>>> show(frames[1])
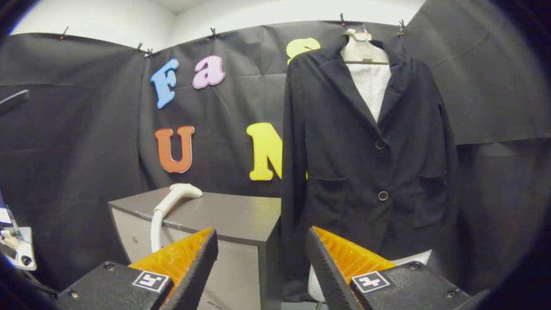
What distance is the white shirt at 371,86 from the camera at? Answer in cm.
43.4
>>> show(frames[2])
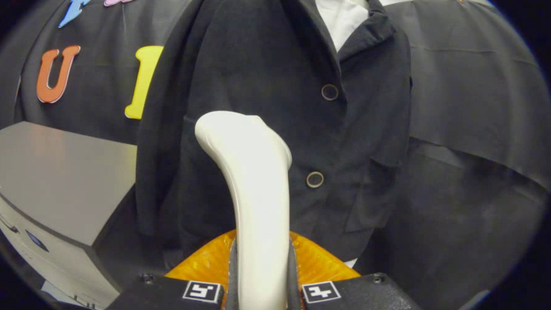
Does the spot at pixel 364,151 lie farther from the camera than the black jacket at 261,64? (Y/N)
Y
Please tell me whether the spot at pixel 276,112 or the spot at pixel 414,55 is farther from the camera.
spot at pixel 414,55
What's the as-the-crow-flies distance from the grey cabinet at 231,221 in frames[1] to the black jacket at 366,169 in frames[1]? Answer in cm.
35.3
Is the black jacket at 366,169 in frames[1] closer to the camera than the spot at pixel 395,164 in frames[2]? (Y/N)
N
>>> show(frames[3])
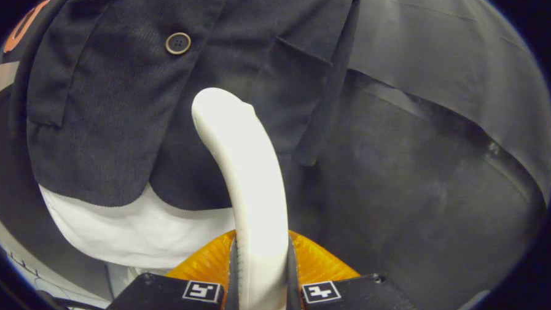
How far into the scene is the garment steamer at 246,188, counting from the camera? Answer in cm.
11.4
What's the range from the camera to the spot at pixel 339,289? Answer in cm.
6.0
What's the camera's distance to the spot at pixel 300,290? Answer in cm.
6.7
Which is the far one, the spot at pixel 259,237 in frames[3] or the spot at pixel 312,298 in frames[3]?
spot at pixel 259,237 in frames[3]
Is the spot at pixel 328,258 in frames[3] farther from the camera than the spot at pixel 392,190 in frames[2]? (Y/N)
N
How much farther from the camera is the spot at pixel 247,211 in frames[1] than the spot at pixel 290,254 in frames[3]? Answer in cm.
44.6
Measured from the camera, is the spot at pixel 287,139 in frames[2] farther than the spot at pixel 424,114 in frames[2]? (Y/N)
N
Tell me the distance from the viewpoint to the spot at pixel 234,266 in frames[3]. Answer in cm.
9.0
